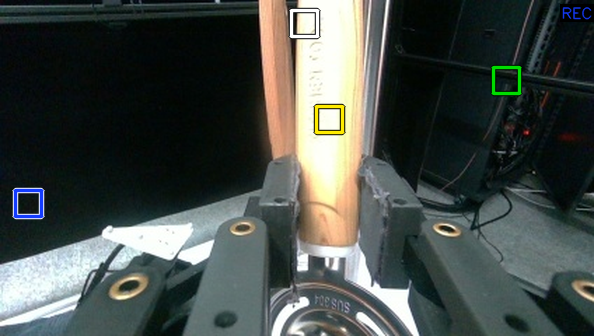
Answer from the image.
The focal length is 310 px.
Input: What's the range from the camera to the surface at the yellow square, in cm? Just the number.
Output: 9.2
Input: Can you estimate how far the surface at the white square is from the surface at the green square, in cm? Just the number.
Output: 112.8
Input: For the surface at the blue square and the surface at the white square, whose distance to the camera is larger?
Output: surface at the blue square
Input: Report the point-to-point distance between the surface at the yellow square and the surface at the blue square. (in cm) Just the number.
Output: 140.1
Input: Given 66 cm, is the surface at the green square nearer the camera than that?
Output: No
